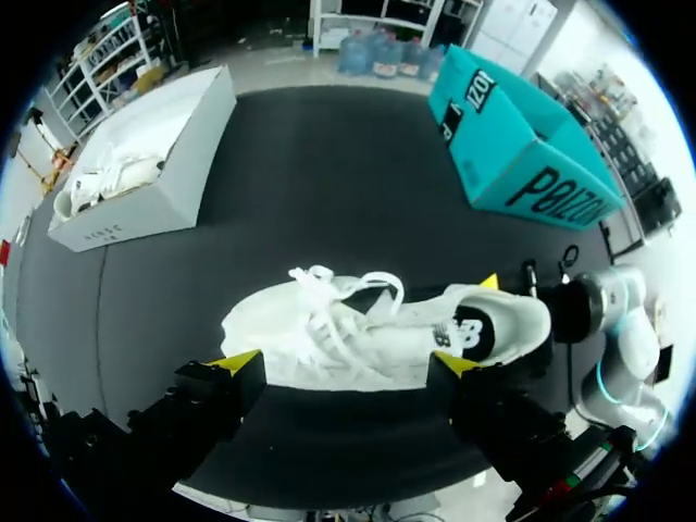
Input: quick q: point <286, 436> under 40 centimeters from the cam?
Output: yep
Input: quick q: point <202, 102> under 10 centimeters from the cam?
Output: nope
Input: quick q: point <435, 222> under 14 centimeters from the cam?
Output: nope
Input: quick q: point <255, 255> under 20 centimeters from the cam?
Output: nope
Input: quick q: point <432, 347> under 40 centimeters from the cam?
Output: yep
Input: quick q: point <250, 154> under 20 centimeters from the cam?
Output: nope
